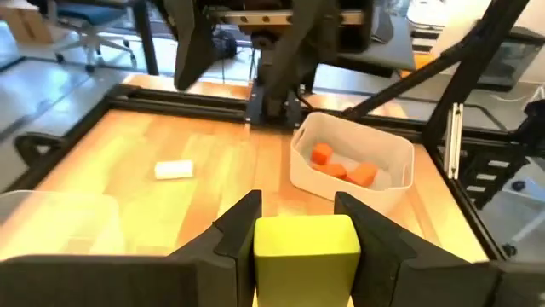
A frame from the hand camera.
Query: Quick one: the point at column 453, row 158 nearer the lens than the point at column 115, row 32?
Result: Yes.
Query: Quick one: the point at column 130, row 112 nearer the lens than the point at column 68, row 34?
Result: Yes.
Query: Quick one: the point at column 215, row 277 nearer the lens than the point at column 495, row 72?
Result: Yes.
